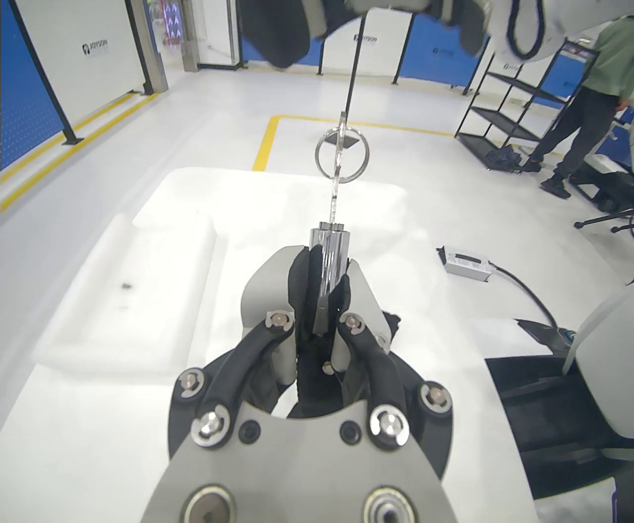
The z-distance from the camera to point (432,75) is four hundred twenty-four centimetres.
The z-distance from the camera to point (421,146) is two hundred forty-three centimetres.
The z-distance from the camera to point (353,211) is fifty-two centimetres.
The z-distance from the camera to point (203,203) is fifty centimetres.
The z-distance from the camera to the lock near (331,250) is eleven centimetres.
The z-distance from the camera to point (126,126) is two hundred twenty-five centimetres.
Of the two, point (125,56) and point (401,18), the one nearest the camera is point (125,56).
